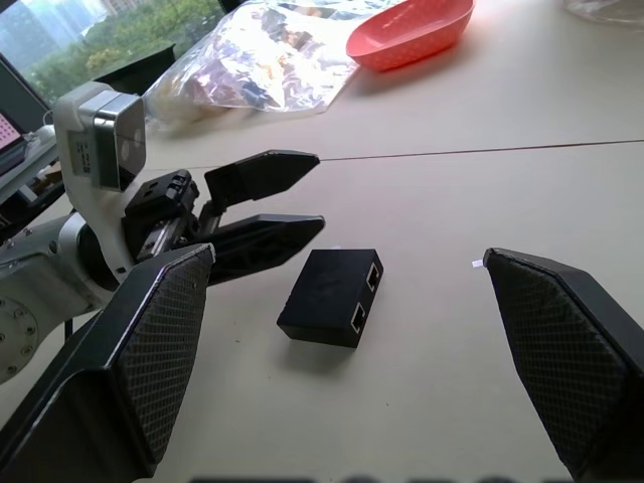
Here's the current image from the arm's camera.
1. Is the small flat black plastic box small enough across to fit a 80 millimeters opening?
yes
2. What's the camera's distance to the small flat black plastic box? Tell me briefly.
The camera sees the small flat black plastic box at a depth of 221 millimeters.
